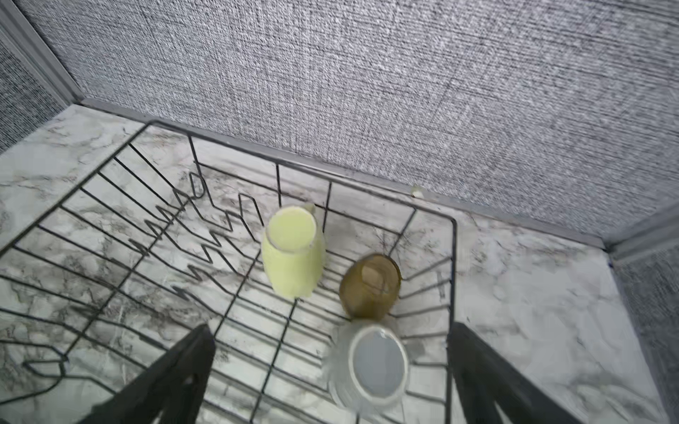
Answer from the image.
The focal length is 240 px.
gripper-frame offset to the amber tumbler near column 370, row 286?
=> right 47 mm / down 104 mm / forward 130 mm
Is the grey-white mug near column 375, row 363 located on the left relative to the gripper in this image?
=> no
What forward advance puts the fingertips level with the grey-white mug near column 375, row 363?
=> 60 mm
